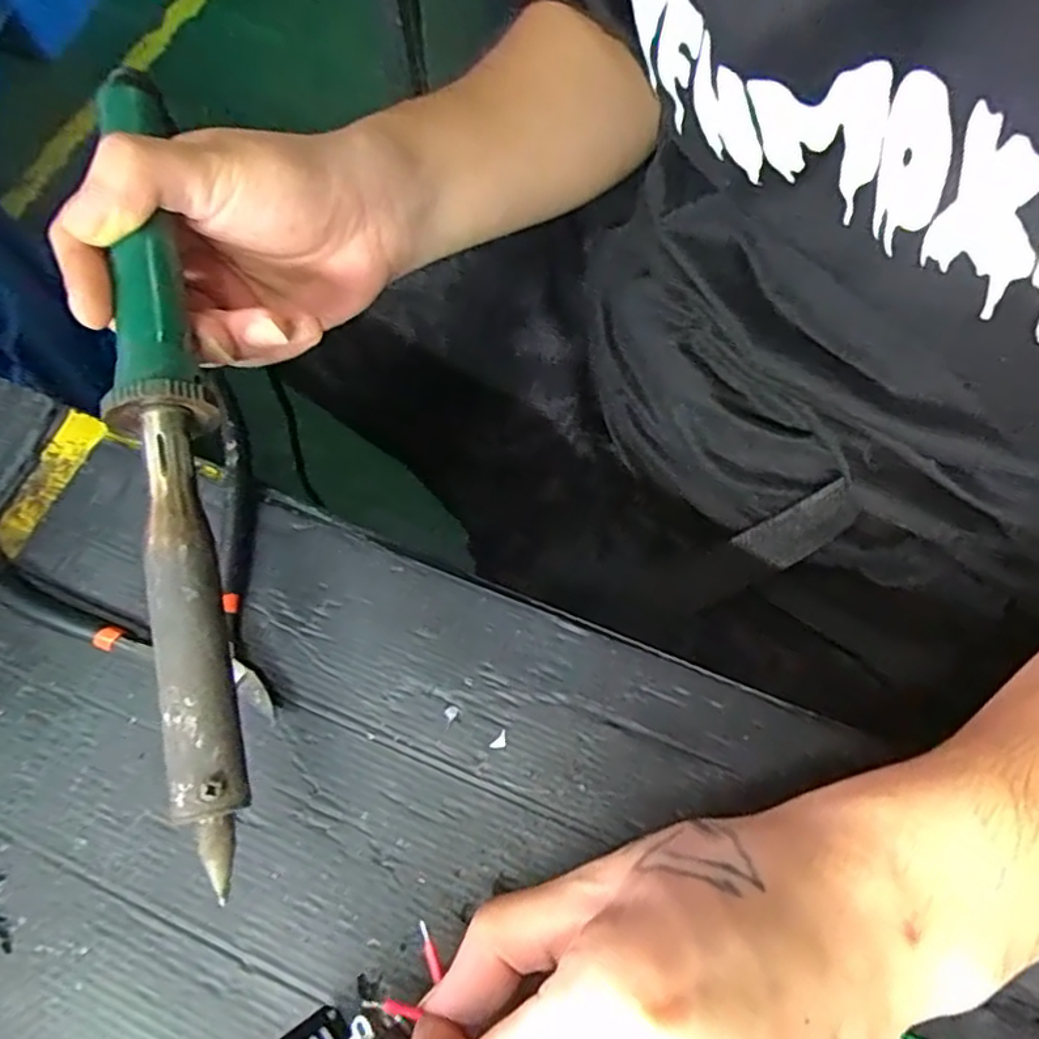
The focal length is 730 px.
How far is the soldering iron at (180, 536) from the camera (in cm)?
22.4
